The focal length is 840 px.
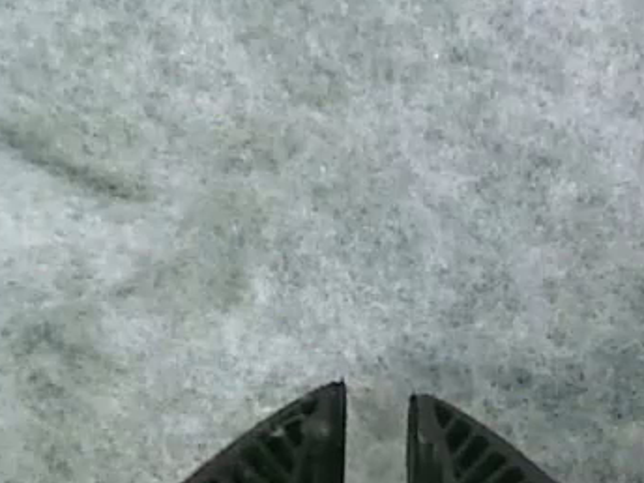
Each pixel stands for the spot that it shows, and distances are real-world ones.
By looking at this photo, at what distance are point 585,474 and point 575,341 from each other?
2.2 centimetres

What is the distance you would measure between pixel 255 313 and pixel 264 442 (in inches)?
1.38

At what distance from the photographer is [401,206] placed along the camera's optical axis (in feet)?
0.47

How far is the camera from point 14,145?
0.15 meters

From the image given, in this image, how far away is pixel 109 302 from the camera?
0.480ft

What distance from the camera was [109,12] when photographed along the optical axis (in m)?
0.15

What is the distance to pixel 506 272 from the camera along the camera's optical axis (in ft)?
0.46

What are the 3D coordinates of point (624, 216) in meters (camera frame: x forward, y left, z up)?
(0.139, -0.051, 0.004)

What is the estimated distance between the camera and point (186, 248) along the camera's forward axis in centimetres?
14.6

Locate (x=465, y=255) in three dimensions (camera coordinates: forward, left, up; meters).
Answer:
(0.141, -0.024, -0.002)

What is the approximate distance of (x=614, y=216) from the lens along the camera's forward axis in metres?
0.14

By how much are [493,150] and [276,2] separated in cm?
4.6

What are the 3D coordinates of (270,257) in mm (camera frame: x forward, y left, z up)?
(145, 9, -3)

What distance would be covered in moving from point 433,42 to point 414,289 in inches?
1.71

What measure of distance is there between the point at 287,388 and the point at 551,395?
1.73 inches

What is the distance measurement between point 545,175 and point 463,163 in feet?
0.05

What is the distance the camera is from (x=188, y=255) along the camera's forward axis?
14.6 cm

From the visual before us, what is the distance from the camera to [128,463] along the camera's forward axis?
0.467 feet
